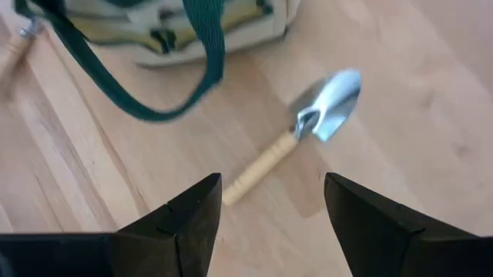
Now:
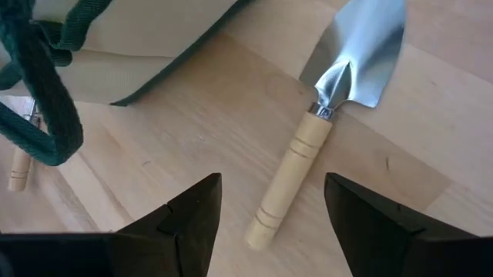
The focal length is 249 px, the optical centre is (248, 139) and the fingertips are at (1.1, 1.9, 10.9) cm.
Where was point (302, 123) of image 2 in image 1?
[281, 135]
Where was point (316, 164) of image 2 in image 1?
[280, 163]
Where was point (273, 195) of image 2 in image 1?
[248, 174]
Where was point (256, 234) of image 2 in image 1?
[229, 195]
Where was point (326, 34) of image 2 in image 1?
[314, 86]
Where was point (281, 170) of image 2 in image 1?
[259, 161]
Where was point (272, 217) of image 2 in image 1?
[244, 187]
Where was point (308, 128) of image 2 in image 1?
[284, 140]
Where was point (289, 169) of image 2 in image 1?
[264, 162]
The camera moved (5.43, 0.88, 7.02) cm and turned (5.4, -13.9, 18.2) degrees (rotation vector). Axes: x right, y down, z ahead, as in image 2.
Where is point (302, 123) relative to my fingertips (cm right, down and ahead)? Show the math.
Same point in image 1: (281, 135)
Lens distortion: small
With the camera's turn undone = (281, 135) rotated by (-5.4, 13.9, -18.2) degrees = (346, 138)
Shift in x = 346 - 302 = 44 px
Pixels from centre = 346 - 248 = 98 px
Depth = (focal length × move right - pixels from centre × move ahead) / shift = (249 × 5.43 - 98 × 7.02) / 44 = (1352.07 - 687.96) / 44 = 664.11 / 44 = 15.1 cm
Right of the camera = (x - centre x) × depth / focal length = (302 - 248) × 15.1 / 249 = 3.3 cm
Down from the camera = (y - centre y) × depth / focal length = (123 - 139) × 15.1 / 249 = -1.0 cm
Offset = (right, down, depth) - fingertips = (3.3, -1.0, 15.1) - (1.1, 1.9, 10.9) = (2.2, -2.9, 4.2) cm
Would closing now pinch that exact spot? no
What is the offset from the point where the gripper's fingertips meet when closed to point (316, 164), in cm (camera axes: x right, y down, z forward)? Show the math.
Same point in image 1: (280, 163)
Lens distortion: small
With the camera's turn undone = (280, 163) rotated by (-5.4, 13.9, -18.2) degrees = (355, 167)
Shift in x = 355 - 316 = 39 px
Pixels from centre = 355 - 248 = 107 px
Depth = (focal length × move right - pixels from centre × move ahead) / shift = (249 × 5.43 - 107 × 7.02) / 39 = (1352.07 - 751.14) / 39 = 600.93 / 39 = 15.4 cm
Right of the camera = (x - centre x) × depth / focal length = (316 - 248) × 15.4 / 249 = 4.2 cm
Down from the camera = (y - centre y) × depth / focal length = (164 - 139) × 15.4 / 249 = 1.5 cm
Offset = (right, down, depth) - fingertips = (4.2, 1.5, 15.4) - (1.1, 1.9, 10.9) = (3.1, -0.4, 4.5) cm
Would closing now pinch that exact spot? no
